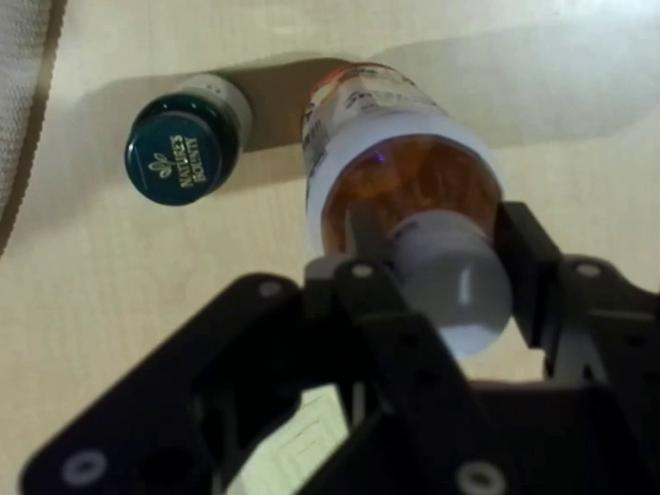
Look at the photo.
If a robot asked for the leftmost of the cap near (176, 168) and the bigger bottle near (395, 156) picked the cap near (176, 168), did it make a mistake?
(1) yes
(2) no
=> 2
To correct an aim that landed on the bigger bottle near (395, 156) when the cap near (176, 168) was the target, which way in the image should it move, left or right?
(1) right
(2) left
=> 2
